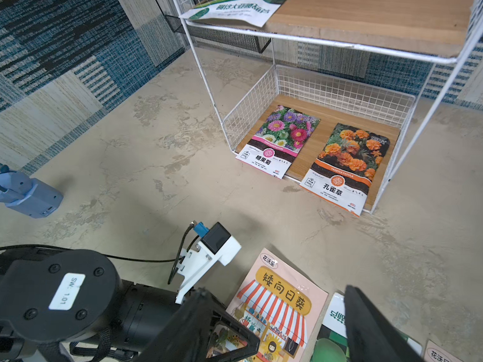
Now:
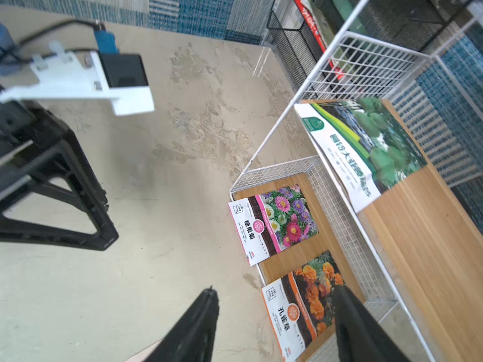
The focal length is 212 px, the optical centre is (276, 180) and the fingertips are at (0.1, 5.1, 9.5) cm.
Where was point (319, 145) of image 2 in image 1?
[211, 17]
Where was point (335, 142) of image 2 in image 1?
[222, 8]
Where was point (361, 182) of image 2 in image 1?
[255, 8]
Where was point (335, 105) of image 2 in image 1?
out of view
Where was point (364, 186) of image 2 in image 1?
[260, 10]
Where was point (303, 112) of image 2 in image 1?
[188, 15]
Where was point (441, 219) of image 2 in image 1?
out of view
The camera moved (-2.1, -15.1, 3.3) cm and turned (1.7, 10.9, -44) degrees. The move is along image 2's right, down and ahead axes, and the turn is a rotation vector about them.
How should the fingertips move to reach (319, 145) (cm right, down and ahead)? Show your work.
Same point in image 1: (211, 17)
Lens distortion: small
Without the rotation = (211, 17) rotated by (-1.7, -10.9, 44) degrees = (304, 10)
Parallax in y = 10 - 145 = -135 px
Pixels from centre = 10 - 180 = -170 px
Depth = (focal length × move down - pixels from centre × move ahead) / parallax = (212 × (-15.1) - (-170) × 3.3) / (-135) = (-3201.2 - (-561)) / (-135) = -2640.2 / (-135) = 19.6 cm
Right of the camera = (x - centre x) × depth / focal length = (319 - 276) × 19.6 / 212 = 4.0 cm
Down from the camera = (y - centre y) × depth / focal length = (145 - 180) × 19.6 / 212 = -3.2 cm
Offset = (right, down, depth) - fingertips = (4.0, -3.2, 19.6) - (0.1, 5.1, 9.5) = (3.9, -8.3, 10.1) cm
Between the fingers? no
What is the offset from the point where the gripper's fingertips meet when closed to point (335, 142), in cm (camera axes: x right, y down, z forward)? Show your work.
Same point in image 1: (222, 8)
Lens distortion: small
Without the rotation = (222, 8) rotated by (-1.7, -10.9, 44) degrees = (317, 13)
Parallax in y = 13 - 142 = -129 px
Pixels from centre = 13 - 180 = -167 px
Depth = (focal length × move down - pixels from centre × move ahead) / parallax = (212 × (-15.1) - (-167) × 3.3) / (-129) = (-3201.2 - (-551.1)) / (-129) = -2650.1 / (-129) = 20.5 cm
Right of the camera ≈ 5.7 cm
Down from the camera ≈ -3.4 cm
Offset = (right, down, depth) - fingertips = (5.7, -3.4, 20.5) - (0.1, 5.1, 9.5) = (5.6, -8.5, 11.0) cm
Between the fingers? no
